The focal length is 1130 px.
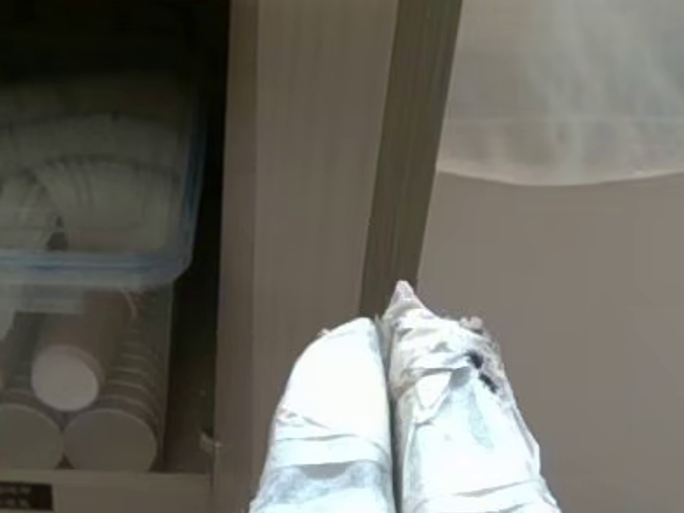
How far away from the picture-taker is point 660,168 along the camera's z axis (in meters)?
0.781

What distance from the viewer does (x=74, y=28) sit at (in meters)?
1.209

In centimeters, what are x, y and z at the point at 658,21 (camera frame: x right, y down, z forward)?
(21.0, -15.3, 78.2)

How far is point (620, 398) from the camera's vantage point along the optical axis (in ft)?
2.908

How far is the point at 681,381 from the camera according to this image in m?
0.882

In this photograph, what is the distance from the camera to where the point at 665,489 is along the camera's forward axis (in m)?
0.945

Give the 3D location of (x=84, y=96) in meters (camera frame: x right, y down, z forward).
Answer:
(-0.248, -0.151, 1.100)

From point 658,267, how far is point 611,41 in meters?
0.165

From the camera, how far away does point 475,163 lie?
2.515 ft

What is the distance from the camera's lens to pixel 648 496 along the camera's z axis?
0.946 metres

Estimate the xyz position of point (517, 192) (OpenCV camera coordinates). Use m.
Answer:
(0.119, -0.041, 0.784)

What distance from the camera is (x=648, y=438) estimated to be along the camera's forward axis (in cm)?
91.1

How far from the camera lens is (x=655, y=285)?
32.76 inches
